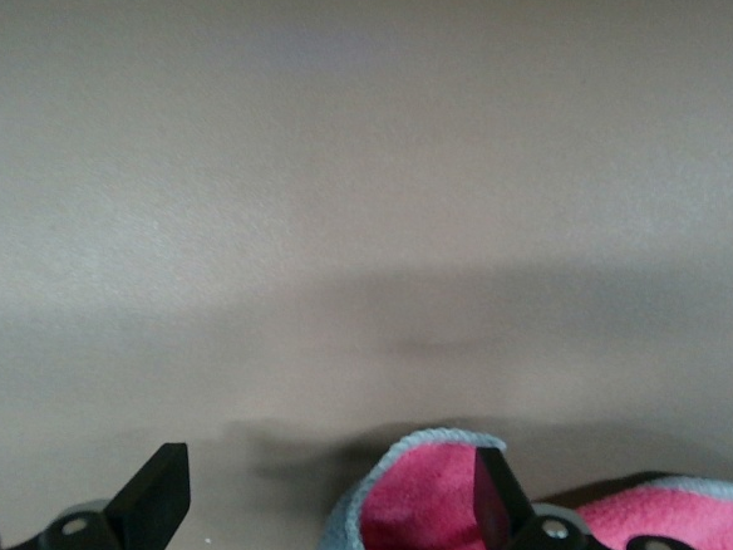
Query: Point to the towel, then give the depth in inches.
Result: 428,509, 6.5 inches
